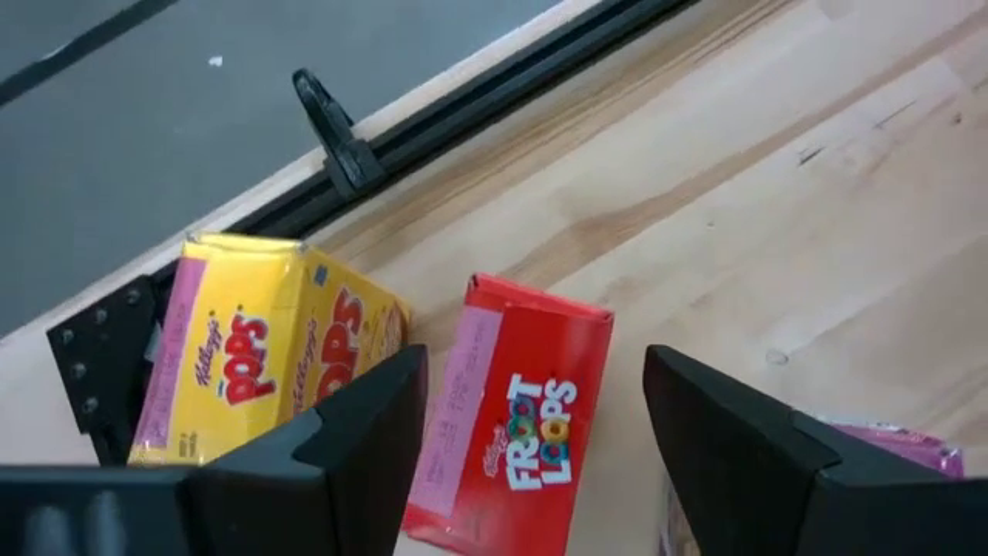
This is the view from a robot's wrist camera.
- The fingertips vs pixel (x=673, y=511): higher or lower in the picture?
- higher
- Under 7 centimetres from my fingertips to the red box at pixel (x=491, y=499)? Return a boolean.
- true
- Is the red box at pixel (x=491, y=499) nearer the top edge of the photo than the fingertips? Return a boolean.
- false
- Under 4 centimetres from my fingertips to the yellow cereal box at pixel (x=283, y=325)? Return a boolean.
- false
